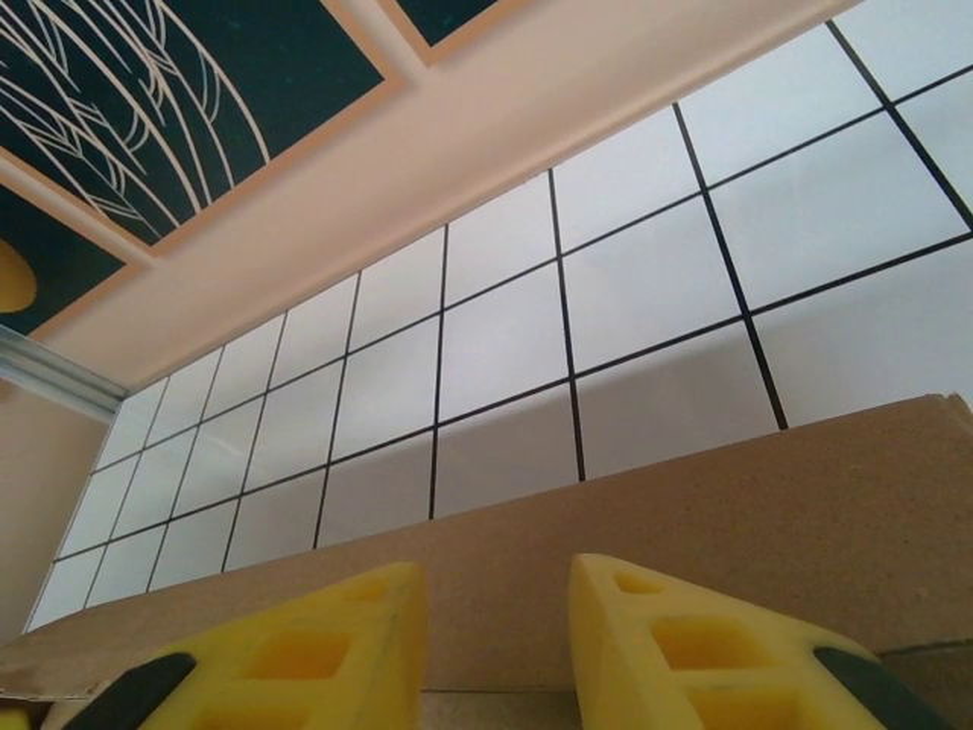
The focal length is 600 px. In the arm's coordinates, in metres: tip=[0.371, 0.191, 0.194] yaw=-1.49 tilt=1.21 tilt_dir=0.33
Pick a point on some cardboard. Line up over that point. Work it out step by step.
Cardboard: pixel (832, 523)
Going straight down, the gripper lands: below the picture
Gap right in the picture ≈ 0.047 m
Gap up in the picture ≈ 0.003 m
Picture right, in the arm's axes = (cos(yaw), sin(yaw)) = (cos(-1.49), sin(-1.49)) = (0.081, -0.997)
Picture up, in the arm's axes = (-sin(yaw), cos(yaw)) = (0.997, 0.081)
Move = gap right · picture right + gap up · picture up = 0.047 · (0.081, -0.997) + 0.003 · (0.997, 0.081) = (0.007, -0.047) m
Target = tip + move = (0.371, 0.191) + (0.007, -0.047) = (0.378, 0.144) m
Distance to move = √(0.007² + (-0.047)²) = 0.048 m
Lined up to begin with (within 0.02 m)? 0.048 ≥ 0.02, so no
